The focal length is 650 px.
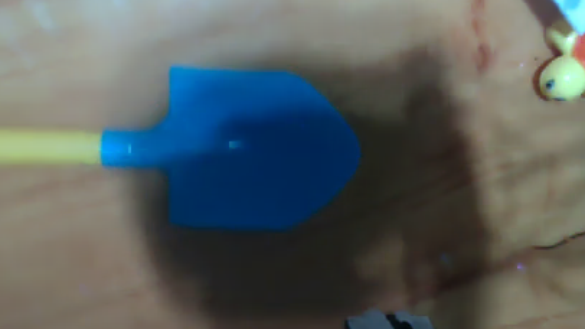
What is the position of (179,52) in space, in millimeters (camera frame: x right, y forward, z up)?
(-68, 390, 67)

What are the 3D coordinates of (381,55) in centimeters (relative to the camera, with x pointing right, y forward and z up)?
(5.5, 40.8, 6.7)

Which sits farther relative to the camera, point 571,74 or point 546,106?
point 546,106

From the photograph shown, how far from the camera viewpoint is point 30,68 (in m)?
0.38

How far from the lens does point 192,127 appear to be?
0.39 metres

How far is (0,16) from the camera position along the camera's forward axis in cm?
37.1

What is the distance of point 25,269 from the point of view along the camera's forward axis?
41.0 centimetres

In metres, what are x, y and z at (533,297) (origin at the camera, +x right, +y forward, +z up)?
(0.171, 0.467, -0.095)

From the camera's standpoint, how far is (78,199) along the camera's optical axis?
15.90 inches

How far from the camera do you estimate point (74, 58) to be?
0.38m

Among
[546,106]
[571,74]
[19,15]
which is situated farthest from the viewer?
[546,106]

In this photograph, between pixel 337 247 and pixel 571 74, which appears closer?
pixel 571 74

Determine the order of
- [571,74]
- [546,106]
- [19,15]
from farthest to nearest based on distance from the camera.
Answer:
[546,106] → [571,74] → [19,15]

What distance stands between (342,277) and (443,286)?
72 mm

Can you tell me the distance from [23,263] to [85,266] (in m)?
0.04

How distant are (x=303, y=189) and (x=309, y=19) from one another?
103 mm

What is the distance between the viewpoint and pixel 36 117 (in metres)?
0.39

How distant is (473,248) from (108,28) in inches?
10.94

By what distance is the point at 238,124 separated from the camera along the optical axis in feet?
1.27

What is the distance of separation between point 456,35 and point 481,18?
0.02 metres

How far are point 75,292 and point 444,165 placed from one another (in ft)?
0.84

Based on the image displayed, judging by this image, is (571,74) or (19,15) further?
(571,74)

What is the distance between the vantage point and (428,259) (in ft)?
1.47
